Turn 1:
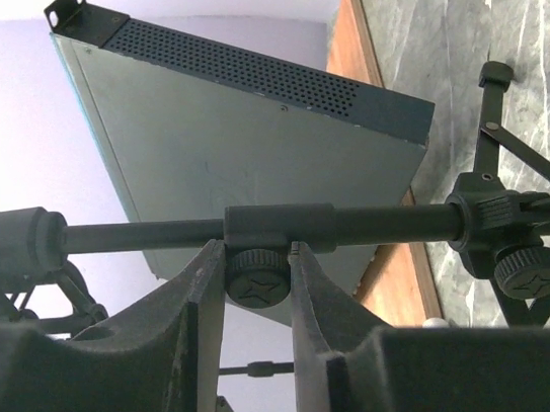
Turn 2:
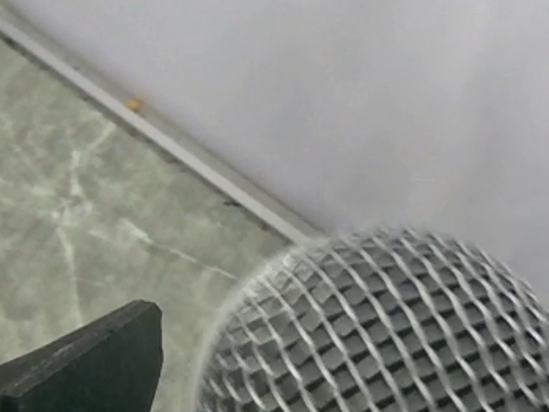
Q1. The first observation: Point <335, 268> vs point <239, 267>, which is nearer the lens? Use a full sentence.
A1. Comparing point <335, 268> with point <239, 267>, the nearer to the camera is point <239, 267>.

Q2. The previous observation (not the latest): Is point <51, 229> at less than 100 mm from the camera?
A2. no

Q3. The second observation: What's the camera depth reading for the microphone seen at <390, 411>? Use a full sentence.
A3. The microphone seen at <390, 411> lies at roughly 108 mm from the camera.

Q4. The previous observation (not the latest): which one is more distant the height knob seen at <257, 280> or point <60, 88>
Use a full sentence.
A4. Of the height knob seen at <257, 280> and point <60, 88>, the one farther from the camera is point <60, 88>.

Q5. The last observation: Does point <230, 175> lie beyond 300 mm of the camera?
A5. yes

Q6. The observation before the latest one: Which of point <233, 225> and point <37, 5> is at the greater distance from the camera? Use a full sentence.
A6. Of point <233, 225> and point <37, 5>, the more distant from the viewpoint is point <37, 5>.

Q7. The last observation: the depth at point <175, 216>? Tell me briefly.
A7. The camera is separated from point <175, 216> by 545 mm.

